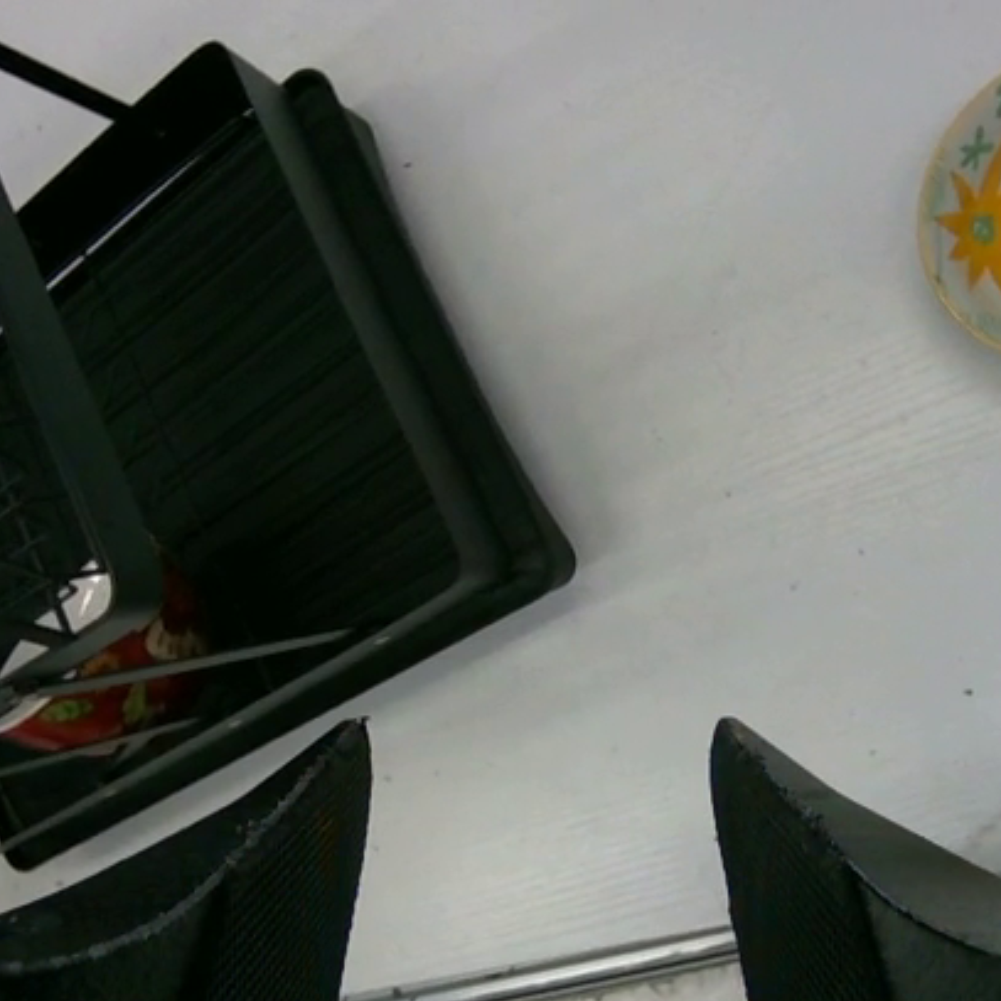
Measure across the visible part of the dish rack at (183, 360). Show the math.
Real span ≈ 36.7 cm
Edge pixels: (158, 84), (158, 798)
Span in the image = 798 - 84 = 714 px
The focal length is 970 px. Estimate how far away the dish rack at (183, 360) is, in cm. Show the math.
Depth = focal length · real span / span in the image = 970 · 36.7 / 714 = 49.9 cm
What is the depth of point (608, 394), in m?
0.48
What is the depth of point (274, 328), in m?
0.52
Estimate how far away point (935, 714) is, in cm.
42.8
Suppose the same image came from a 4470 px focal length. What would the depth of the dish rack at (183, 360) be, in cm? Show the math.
Depth = focal length · real span / span in the image = 4470 · 36.7 / 714 = 229.8 cm
